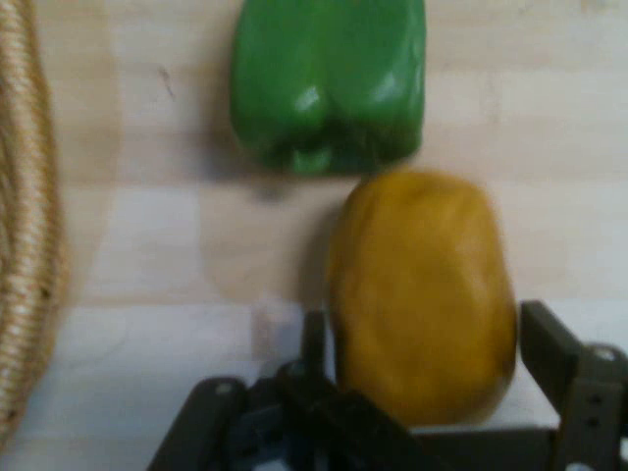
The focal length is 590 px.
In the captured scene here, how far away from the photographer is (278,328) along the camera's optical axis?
0.728ft

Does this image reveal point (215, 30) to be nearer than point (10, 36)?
No

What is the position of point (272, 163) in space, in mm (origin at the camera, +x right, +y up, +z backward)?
(-15, 25, -209)

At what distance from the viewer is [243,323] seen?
8.74 inches

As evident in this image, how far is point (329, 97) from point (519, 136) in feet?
0.305

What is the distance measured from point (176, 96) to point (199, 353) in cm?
10.1

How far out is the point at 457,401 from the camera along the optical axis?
0.159 meters

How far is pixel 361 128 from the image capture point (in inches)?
7.50

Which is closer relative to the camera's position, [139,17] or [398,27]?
[398,27]

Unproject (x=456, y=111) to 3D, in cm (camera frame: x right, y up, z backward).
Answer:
(5.7, 5.0, -23.9)

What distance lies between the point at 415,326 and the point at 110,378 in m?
0.121

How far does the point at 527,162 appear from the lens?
235mm

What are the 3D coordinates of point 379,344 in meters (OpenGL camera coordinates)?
(0.018, -0.030, -0.162)

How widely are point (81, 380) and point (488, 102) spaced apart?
7.43 inches

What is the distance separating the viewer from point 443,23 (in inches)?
9.61

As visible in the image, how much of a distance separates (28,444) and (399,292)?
14.9 cm

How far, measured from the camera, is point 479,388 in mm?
159

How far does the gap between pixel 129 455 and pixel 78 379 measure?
3.3 cm

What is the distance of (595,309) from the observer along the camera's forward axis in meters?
0.224

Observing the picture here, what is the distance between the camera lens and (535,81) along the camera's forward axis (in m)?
0.240

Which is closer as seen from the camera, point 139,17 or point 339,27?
point 339,27
